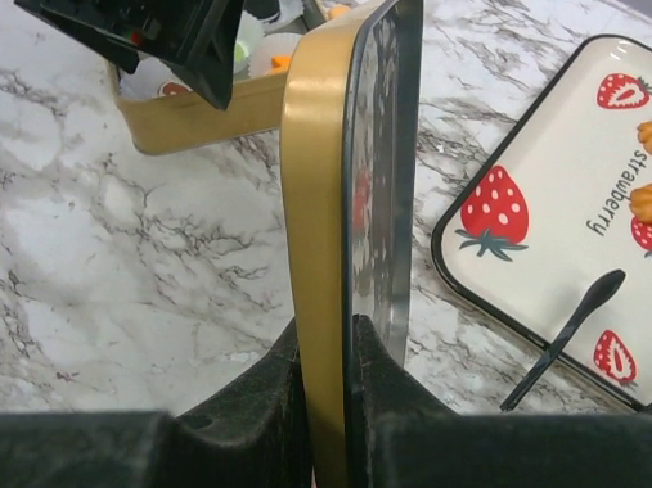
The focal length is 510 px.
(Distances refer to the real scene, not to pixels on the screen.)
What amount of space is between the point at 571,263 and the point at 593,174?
97mm

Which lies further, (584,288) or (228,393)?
(584,288)

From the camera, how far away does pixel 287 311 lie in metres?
0.36

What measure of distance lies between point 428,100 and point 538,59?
13.5 cm

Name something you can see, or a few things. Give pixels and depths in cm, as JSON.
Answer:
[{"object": "white strawberry-printed tray", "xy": [547, 183], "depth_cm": 41.7}, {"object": "gold-edged flat lid", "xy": [315, 208], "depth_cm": 8.6}]

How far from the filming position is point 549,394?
0.33 metres

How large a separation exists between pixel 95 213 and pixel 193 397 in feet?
0.55

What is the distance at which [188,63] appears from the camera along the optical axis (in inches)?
10.60

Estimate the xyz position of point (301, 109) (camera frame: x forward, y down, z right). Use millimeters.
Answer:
(85, -22, -4)

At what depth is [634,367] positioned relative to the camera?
1.101ft

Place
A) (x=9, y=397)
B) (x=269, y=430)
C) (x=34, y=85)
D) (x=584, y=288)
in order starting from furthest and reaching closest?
(x=34, y=85) → (x=584, y=288) → (x=9, y=397) → (x=269, y=430)

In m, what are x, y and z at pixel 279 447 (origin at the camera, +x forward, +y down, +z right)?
(0.072, 0.029, -0.007)

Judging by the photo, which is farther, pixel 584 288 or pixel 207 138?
pixel 207 138

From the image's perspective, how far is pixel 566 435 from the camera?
3.1 centimetres

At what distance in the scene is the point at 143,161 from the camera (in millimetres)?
425

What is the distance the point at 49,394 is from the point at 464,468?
361 mm

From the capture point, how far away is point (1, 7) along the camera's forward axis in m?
0.52

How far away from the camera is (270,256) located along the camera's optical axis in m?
0.38
